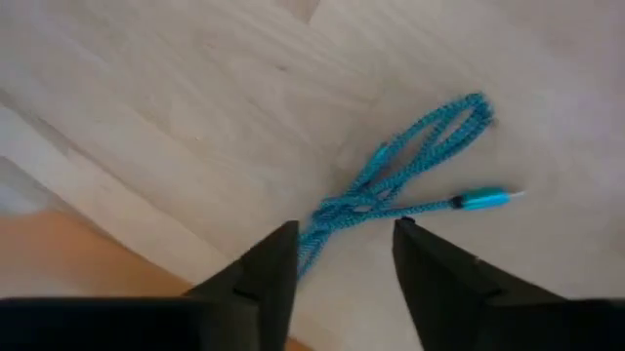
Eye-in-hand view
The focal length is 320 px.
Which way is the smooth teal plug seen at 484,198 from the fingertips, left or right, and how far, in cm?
Right: 6 cm

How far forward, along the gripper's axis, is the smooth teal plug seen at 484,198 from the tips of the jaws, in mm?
30 mm

